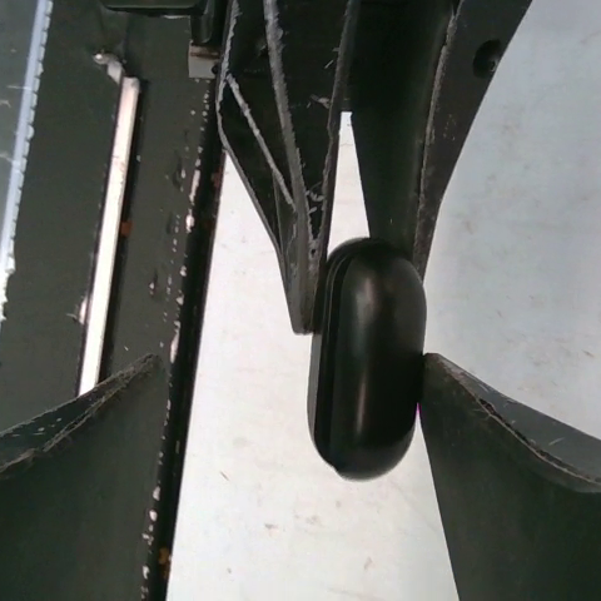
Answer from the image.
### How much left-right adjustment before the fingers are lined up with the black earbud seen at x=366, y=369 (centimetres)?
Right 2.0 cm.

